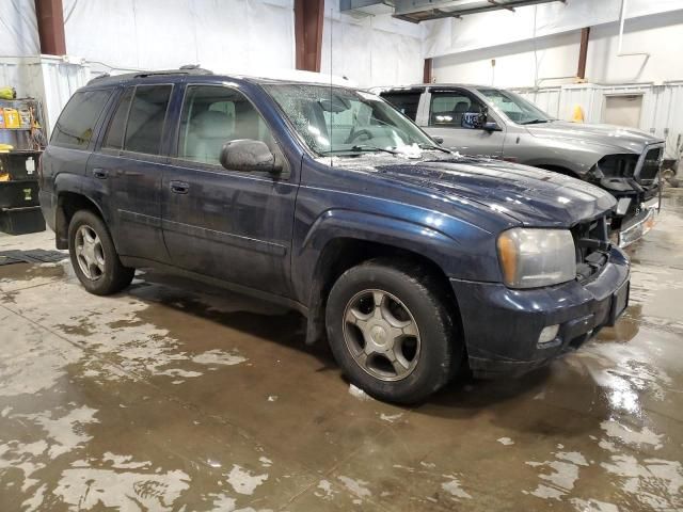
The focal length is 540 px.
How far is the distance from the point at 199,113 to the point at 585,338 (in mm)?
2701

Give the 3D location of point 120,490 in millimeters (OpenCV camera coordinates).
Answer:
(-892, 943, 2166)

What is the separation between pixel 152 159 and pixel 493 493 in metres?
2.97

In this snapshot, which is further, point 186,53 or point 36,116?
point 186,53

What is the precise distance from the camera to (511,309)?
235 cm

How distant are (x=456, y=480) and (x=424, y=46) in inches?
670

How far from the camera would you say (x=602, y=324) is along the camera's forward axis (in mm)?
2721

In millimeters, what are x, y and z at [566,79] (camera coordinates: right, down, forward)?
(6127, -4817, 14672)

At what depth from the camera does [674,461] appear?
2.38 meters

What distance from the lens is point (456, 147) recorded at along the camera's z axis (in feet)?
22.2

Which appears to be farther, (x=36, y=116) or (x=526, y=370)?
(x=36, y=116)

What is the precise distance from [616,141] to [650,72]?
9.62 m

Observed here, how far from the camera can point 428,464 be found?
7.66ft

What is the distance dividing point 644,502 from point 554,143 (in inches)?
185

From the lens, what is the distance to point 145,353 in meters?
3.45

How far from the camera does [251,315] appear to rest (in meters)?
4.17

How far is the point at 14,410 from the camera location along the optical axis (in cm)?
277

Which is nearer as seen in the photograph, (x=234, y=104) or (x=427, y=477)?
(x=427, y=477)

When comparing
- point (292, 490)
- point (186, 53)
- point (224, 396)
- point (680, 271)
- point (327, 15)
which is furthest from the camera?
point (327, 15)

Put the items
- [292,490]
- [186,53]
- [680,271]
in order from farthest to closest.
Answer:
[186,53], [680,271], [292,490]

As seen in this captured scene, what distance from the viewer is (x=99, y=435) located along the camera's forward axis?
2531 mm

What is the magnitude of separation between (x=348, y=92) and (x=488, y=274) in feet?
6.70

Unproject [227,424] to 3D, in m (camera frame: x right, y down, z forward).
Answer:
(-0.56, 0.83, 2.64)
